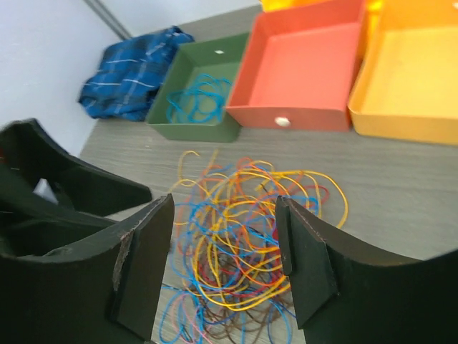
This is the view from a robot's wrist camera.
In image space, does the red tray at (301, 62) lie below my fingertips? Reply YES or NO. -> NO
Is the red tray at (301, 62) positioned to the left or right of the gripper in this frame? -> right
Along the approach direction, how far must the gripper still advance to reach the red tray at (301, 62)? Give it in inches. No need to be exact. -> 15 inches
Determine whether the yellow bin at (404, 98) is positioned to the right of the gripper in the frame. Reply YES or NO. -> YES
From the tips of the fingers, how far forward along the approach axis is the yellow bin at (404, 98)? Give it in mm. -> 241 millimeters
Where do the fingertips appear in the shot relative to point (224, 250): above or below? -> above
